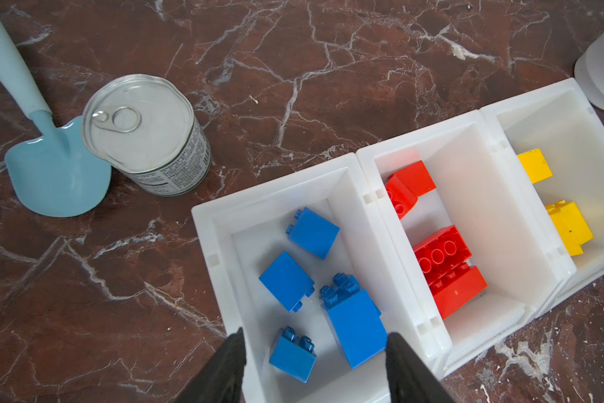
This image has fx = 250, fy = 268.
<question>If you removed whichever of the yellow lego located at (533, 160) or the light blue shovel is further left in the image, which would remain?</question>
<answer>The yellow lego.</answer>
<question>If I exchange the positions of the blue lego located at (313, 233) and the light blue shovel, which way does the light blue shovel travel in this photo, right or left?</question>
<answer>Right.</answer>
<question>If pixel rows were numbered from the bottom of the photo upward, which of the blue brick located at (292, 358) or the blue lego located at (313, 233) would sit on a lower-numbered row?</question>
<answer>The blue brick.</answer>
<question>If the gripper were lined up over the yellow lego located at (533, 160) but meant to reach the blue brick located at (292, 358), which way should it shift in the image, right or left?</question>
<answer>Left.</answer>
